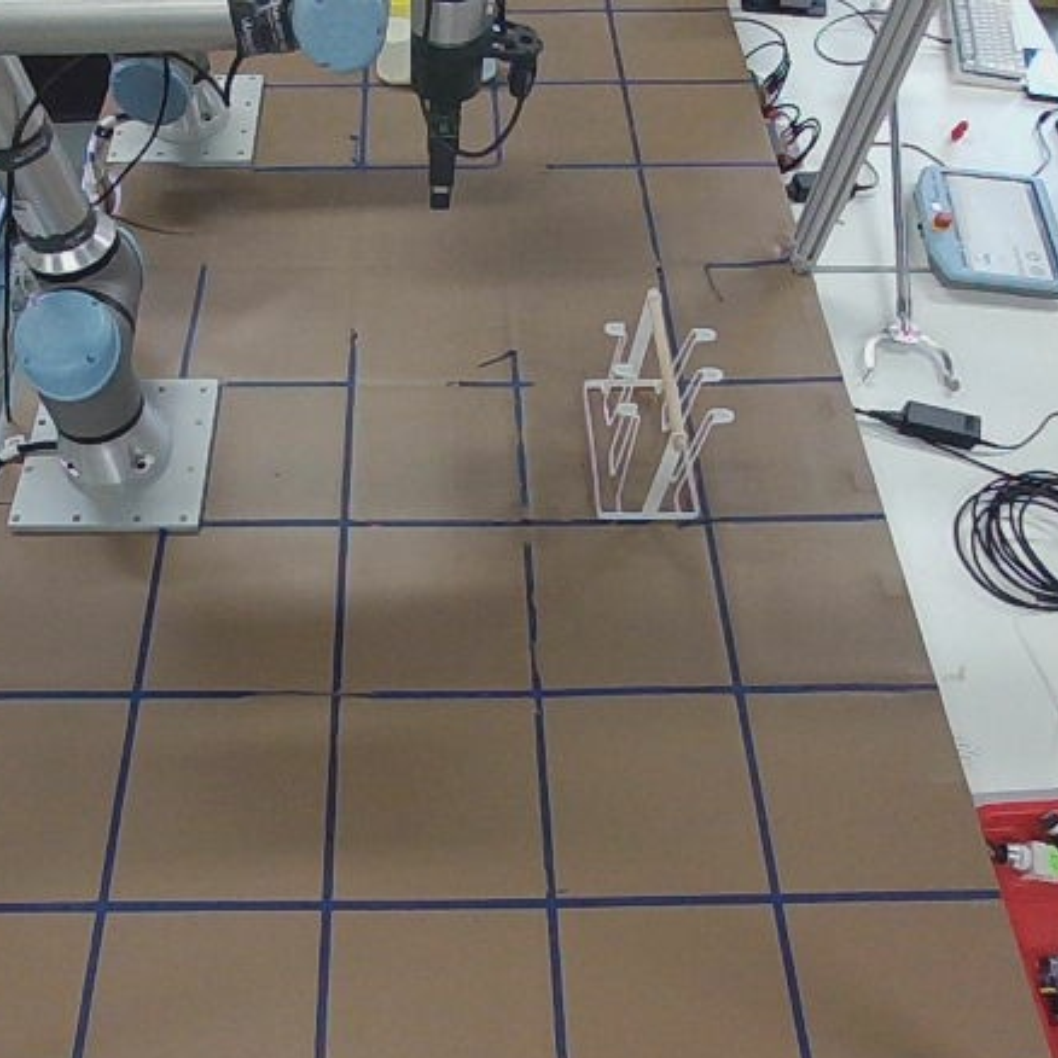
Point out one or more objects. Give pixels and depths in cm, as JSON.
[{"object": "aluminium frame post", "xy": [897, 47], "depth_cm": 109.8}, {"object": "teach pendant tablet", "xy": [986, 233], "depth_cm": 151.7}, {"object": "black power adapter", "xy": [928, 416], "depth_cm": 132.7}, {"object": "coiled black cable", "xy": [1035, 542], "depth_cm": 121.7}, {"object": "white keyboard", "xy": [991, 49], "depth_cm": 176.5}]
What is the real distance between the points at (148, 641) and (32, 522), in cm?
24.8
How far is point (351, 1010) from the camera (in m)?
0.895
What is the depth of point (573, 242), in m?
1.443
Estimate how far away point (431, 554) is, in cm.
115.7
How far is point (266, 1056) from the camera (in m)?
0.875
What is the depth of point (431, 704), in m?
1.054
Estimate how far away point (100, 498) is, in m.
1.184
